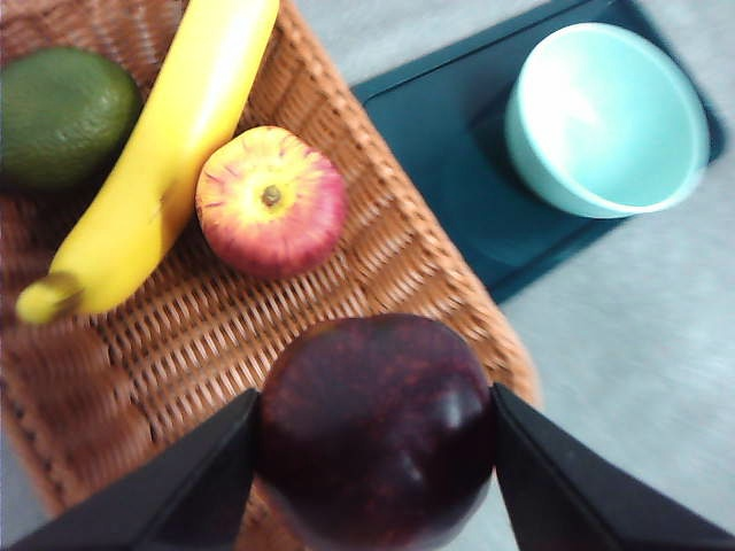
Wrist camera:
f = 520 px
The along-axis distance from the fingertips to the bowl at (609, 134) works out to 26.0 centimetres.
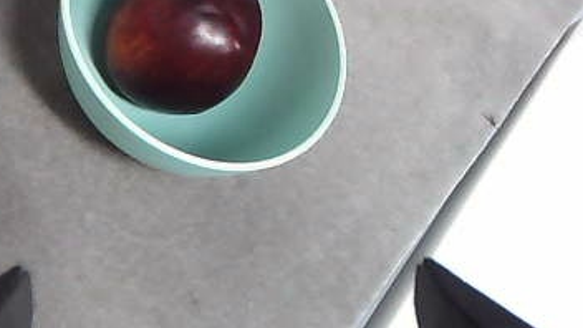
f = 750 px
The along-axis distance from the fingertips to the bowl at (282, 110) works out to 19.6 centimetres.
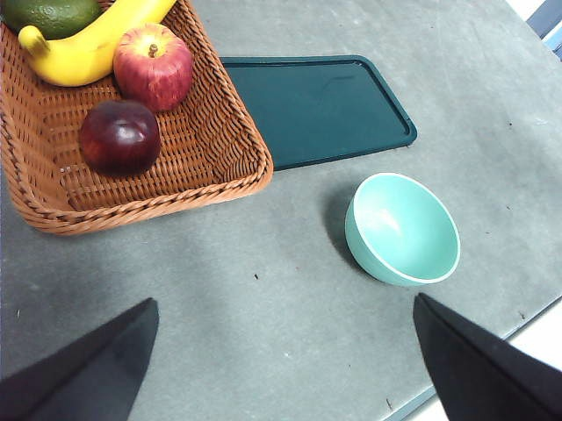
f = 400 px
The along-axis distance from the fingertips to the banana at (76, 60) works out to 25.7 centimetres.
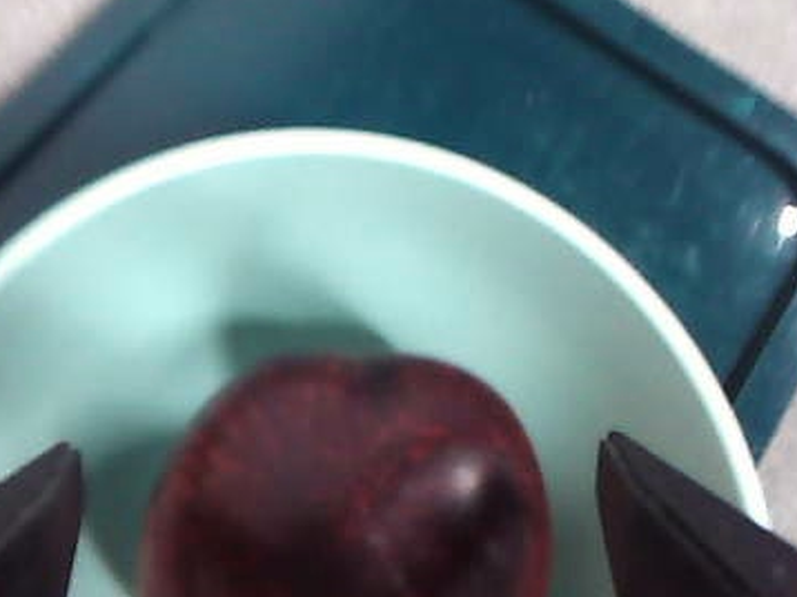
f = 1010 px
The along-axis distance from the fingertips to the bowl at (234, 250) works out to 5.1 centimetres.
